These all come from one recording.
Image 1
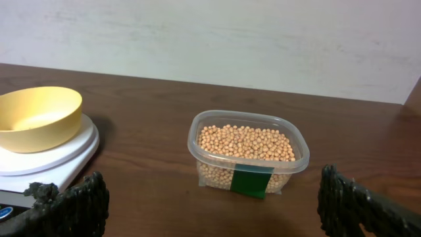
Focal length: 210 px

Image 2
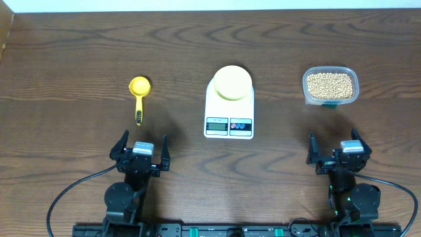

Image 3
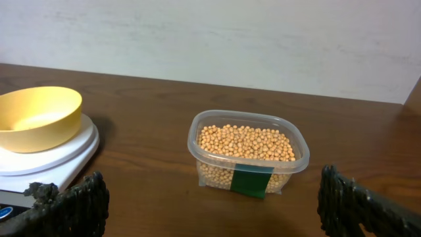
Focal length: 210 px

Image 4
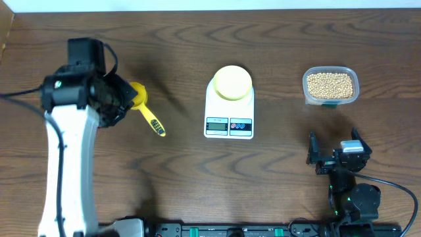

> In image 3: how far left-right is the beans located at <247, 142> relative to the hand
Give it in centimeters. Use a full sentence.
The horizontal offset in the image from the tool tip to the beans located at <247, 142> is 5.4 centimetres to the right.
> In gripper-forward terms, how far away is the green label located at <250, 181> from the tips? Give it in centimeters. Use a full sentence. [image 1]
Projected onto the approach axis, the distance from the fingertips to the green label located at <250, 181> comes to 14.5 centimetres.
